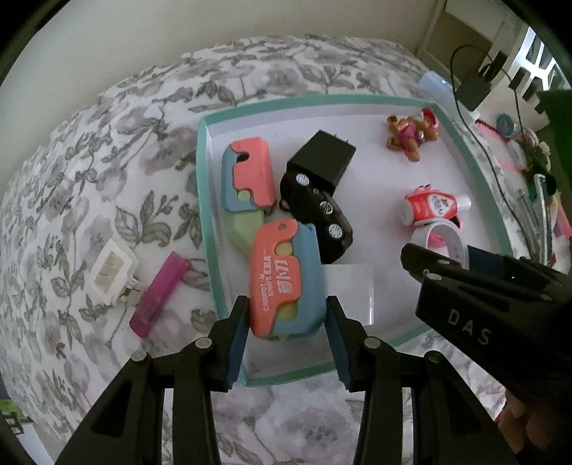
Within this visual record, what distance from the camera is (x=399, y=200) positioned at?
18.4 centimetres

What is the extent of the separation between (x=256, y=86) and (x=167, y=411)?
1.204 ft

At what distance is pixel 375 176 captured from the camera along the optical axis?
0.624ft

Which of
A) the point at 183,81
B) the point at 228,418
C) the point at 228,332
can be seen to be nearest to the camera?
the point at 228,332

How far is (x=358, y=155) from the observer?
196mm

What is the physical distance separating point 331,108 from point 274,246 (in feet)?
0.58

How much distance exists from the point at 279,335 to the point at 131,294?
0.14 m

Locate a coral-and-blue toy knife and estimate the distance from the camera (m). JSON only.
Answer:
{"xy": [282, 279], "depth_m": 0.110}

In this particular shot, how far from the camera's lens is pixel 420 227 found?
14.4 cm

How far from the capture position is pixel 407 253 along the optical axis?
5.15 inches

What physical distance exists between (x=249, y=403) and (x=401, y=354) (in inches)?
5.22

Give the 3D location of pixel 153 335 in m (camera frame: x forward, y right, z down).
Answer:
(0.154, -0.114, 0.077)

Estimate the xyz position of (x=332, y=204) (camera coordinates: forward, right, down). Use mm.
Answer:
(153, 34, -30)

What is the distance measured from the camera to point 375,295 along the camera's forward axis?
16.2 centimetres

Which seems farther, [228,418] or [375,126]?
[375,126]

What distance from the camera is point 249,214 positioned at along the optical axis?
0.16 metres

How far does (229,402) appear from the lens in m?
0.14

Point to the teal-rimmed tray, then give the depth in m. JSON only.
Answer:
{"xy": [202, 200], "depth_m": 0.154}

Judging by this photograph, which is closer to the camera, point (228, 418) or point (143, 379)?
point (143, 379)
